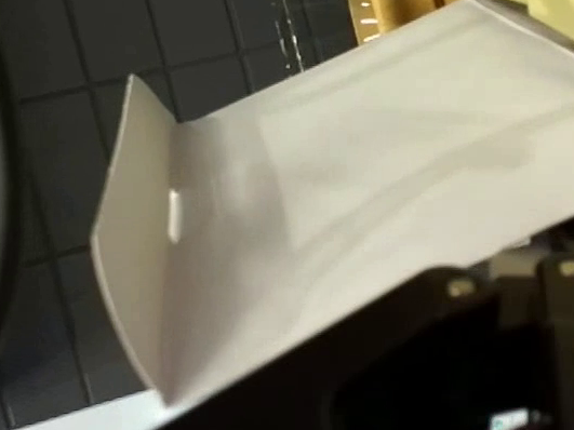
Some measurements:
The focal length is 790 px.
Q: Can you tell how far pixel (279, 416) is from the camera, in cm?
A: 9.7 cm
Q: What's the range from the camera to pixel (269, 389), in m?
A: 0.102 m
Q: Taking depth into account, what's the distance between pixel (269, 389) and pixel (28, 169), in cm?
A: 46.1 cm
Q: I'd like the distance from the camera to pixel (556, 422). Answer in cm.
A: 8.4 cm
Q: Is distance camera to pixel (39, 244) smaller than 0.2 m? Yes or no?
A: no
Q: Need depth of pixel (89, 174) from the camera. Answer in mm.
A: 533 mm
